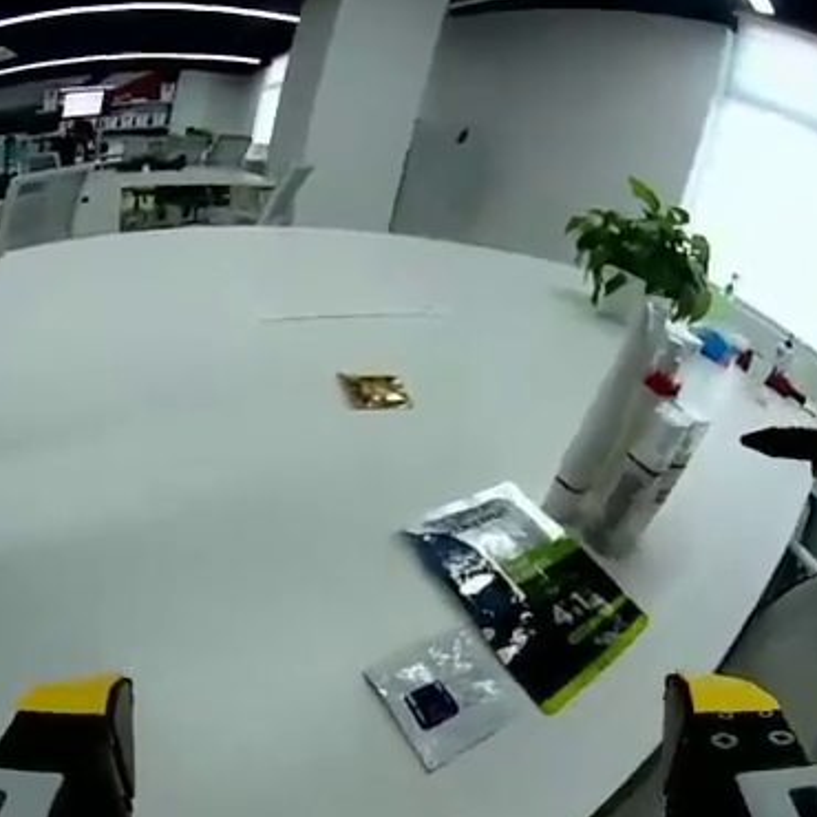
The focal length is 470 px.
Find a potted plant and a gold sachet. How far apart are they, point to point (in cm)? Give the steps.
Potted plant: at (648, 259), depth: about 85.1 cm
Gold sachet: at (374, 391), depth: about 45.4 cm
Offset across the image: about 69.5 cm
Depth offset = 85.1 - 45.4 = 39.7 cm
Total distance = sqrt(offset across the image^2 + depth offset^2) = sqrt(69.5^2 + 39.7^2) = 80.0 cm
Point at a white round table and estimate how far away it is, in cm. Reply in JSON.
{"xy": [124, 471], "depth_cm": 29.6}
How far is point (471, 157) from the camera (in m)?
2.919
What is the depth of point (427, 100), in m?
3.024
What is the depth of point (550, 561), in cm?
31.2
